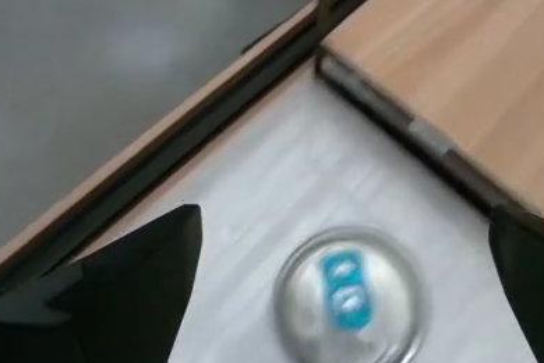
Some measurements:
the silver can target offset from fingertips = right 0.7 in, then down 4.8 in, then forward 4.9 in
